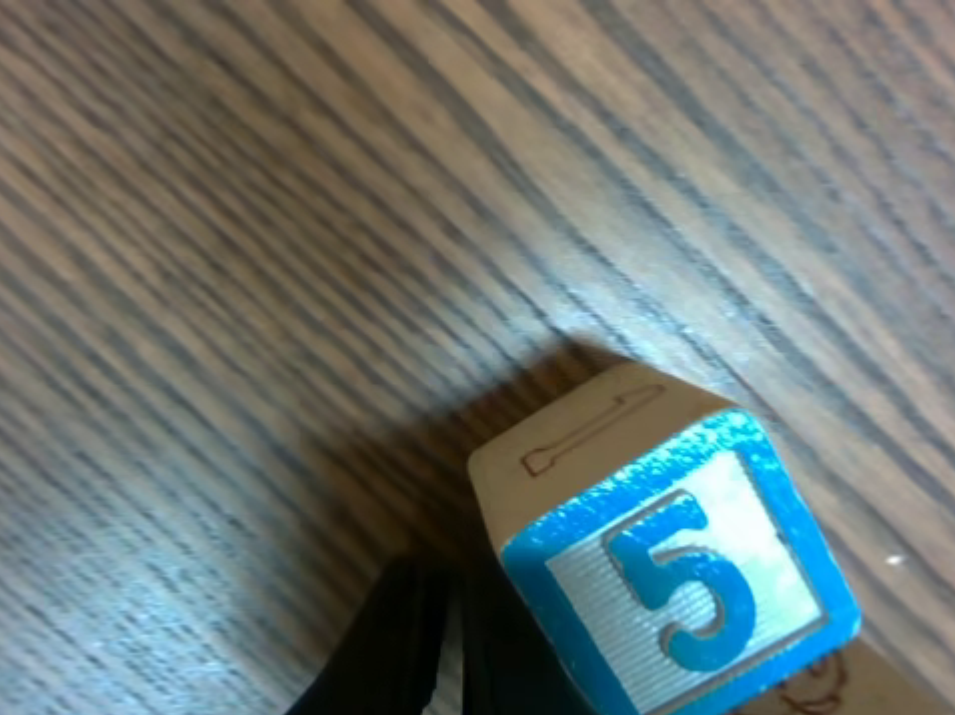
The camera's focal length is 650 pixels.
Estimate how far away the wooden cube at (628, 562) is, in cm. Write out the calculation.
Physical span ≈ 3.2 cm
Edges: (535, 615), (785, 475)
Span in pixels = √((785 − 535)² + (615 − 475)²) = 287 px
Distance from the camera = focal length × physical span / span in pixels = 650 × 3.2 / 287 = 7.2 cm
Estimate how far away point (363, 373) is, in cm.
9.3
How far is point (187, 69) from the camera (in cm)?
8.6
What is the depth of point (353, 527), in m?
0.096
